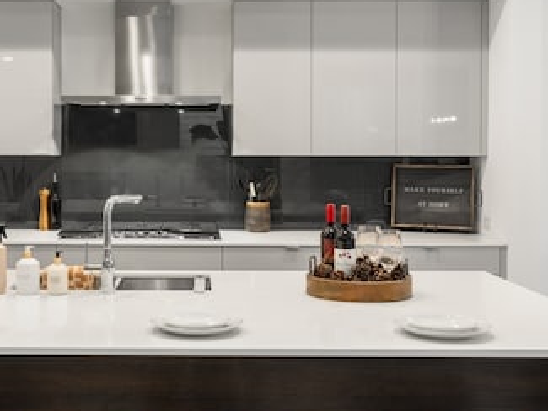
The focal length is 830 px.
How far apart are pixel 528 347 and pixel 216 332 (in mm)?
800

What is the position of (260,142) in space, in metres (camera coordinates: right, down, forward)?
(-0.08, -0.37, 4.87)

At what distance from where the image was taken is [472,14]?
4912mm

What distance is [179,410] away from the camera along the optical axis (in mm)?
2463

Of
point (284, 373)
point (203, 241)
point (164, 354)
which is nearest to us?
point (164, 354)

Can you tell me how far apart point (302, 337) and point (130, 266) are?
2.44 metres

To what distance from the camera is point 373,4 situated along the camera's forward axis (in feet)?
15.9

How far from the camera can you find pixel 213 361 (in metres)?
2.47

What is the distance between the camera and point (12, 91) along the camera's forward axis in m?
4.70

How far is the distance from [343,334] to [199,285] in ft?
2.83

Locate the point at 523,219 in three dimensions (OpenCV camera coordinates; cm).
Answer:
(135, 8, 469)

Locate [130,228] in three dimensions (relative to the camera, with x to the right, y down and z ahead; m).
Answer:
(-0.89, 0.14, 5.09)

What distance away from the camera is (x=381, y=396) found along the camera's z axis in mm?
2518

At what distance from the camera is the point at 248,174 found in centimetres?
526

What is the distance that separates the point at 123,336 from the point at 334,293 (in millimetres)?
867

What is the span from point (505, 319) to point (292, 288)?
0.80m

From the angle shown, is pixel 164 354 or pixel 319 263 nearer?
pixel 164 354

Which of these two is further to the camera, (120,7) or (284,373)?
(120,7)

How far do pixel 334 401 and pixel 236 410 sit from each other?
0.96ft

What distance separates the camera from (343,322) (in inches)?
97.2

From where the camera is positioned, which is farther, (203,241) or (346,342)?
(203,241)

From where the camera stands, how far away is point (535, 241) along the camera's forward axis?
4.71m

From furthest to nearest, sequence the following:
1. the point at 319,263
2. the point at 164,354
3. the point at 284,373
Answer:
the point at 319,263
the point at 284,373
the point at 164,354
